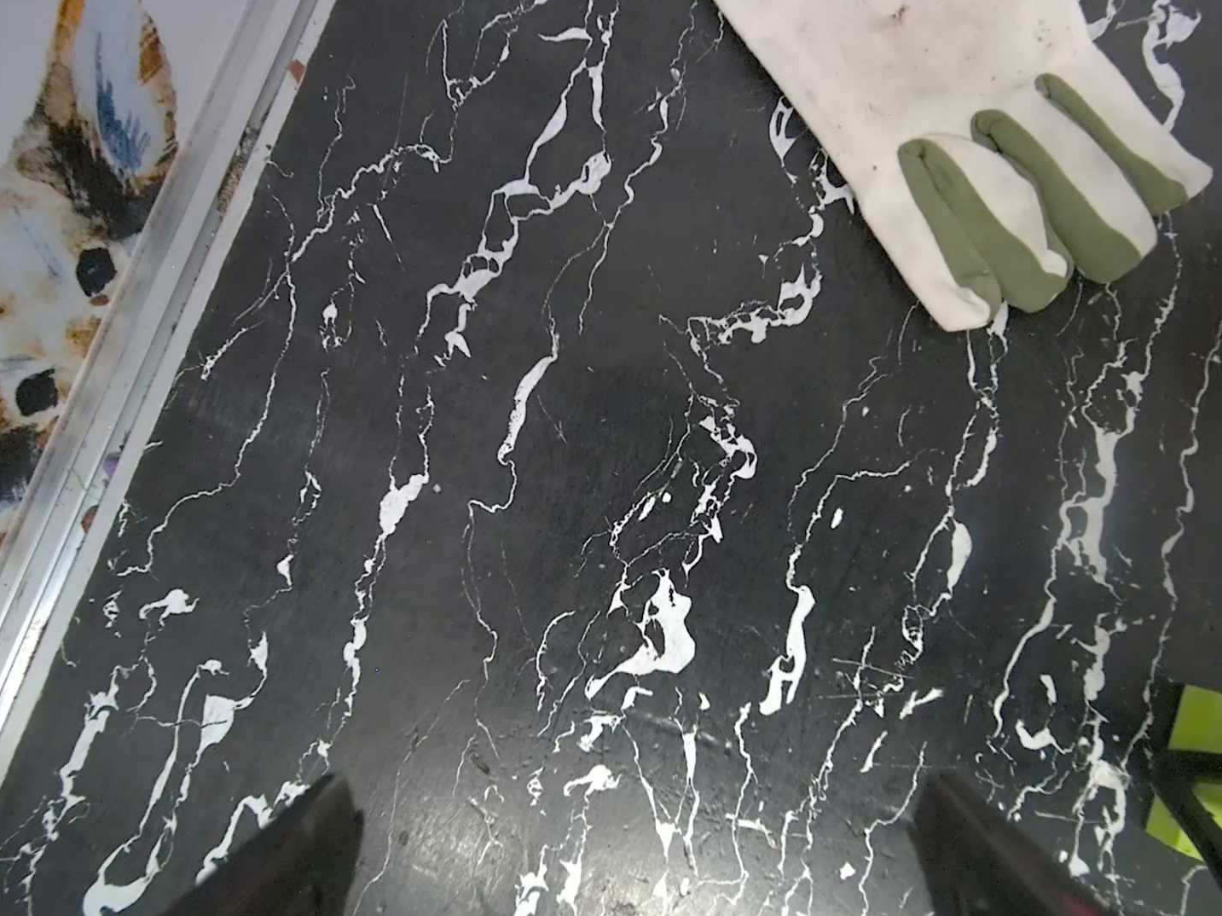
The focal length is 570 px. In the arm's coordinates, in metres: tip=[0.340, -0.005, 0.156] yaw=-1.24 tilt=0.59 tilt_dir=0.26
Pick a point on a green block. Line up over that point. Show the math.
Green block: pixel (1217, 724)
Spot straight below the gripper: (630, 660)
Error right in the image ≈ 0.234 m
Error up in the image ≈ -0.023 m
Image right, in the arm's axes = (cos(yaw), sin(yaw)) = (cos(-1.24), sin(-1.24)) = (0.325, -0.946)
Image up, in the arm's axes = (-sin(yaw), cos(yaw)) = (0.946, 0.325)
Move = error right * image right + error up * image up = 0.234 * (0.325, -0.946) + (-0.023) * (0.946, 0.325) = (0.054, -0.229) m
Goal = tip + move = (0.340, -0.005) + (0.054, -0.229) = (0.394, -0.234) m
Length of the move = sqrt(0.054^2 + (-0.229)^2) = 0.235 m
Lined up already (within 0.02 m)? 0.235 >= 0.02, so no
